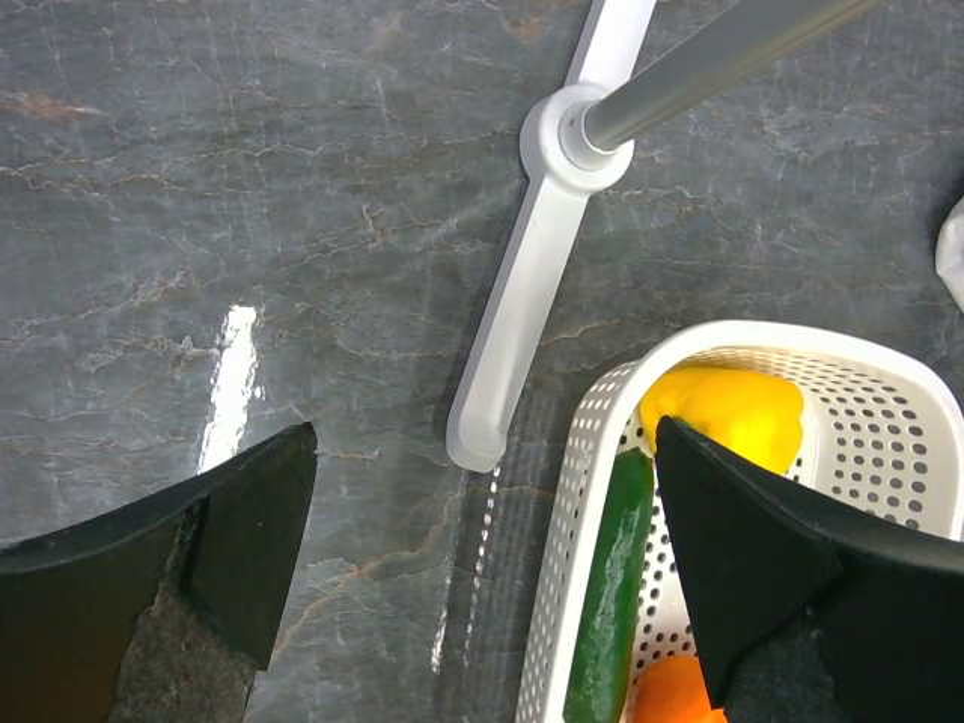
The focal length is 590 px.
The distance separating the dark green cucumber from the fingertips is 22 centimeters.
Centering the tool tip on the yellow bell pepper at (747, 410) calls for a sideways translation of 14 centimeters to the right.
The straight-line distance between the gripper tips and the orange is 27 centimeters.
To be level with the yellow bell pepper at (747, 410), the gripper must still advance 9 centimeters.
